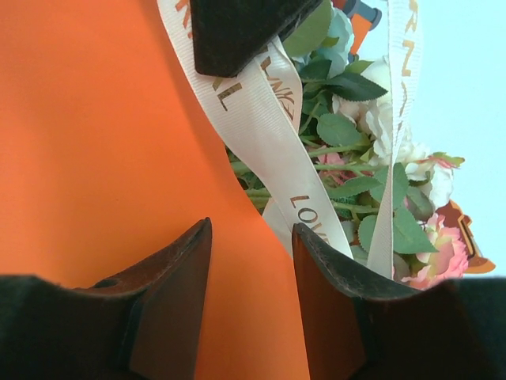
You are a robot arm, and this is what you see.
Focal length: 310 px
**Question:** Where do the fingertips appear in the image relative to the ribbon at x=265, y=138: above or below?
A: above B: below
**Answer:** B

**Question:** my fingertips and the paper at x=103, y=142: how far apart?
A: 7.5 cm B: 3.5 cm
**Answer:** A

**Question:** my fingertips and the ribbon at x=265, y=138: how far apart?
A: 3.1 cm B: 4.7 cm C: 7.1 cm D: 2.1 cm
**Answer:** B

